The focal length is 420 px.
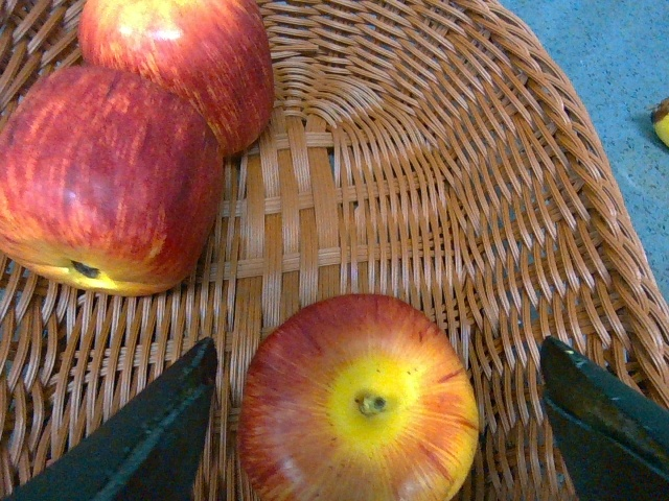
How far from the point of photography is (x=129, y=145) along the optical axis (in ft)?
0.372

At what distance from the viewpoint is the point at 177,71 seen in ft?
0.445

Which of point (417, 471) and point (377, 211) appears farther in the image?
point (377, 211)

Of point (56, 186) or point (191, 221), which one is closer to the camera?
point (56, 186)

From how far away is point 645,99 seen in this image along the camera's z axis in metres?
0.275

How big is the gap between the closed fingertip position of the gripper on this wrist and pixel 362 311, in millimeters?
9

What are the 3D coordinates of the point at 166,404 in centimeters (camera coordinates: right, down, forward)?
(-3.0, 2.7, 7.5)

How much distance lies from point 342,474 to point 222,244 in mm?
115

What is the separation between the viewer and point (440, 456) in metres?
0.092

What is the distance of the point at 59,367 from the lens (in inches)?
5.85

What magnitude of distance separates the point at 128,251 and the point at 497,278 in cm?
13.9

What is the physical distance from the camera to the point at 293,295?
0.173 metres

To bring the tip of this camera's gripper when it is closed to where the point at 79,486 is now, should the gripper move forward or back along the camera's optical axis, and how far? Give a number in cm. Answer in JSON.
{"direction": "back", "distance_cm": 4.3}

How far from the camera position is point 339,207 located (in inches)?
7.70

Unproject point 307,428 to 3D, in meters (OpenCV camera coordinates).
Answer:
(-0.006, 0.037, 0.091)

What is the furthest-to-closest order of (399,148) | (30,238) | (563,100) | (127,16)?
(399,148), (563,100), (127,16), (30,238)

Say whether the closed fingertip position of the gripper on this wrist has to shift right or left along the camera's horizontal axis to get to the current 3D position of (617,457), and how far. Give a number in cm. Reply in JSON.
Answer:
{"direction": "right", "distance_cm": 4.3}

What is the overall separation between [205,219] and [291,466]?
8.3 centimetres

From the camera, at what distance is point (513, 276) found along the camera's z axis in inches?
6.67

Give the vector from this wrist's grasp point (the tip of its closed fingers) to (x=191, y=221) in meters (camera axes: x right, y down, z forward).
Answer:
(-0.053, -0.032, 0.027)

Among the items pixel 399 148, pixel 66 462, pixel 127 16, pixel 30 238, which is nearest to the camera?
pixel 66 462

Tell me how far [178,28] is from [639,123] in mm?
278

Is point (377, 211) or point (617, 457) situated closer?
point (617, 457)

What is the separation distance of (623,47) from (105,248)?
358 mm

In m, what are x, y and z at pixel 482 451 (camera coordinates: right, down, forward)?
(0.057, 0.074, 0.158)

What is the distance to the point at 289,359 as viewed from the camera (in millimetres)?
98

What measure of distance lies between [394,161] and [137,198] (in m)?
0.129
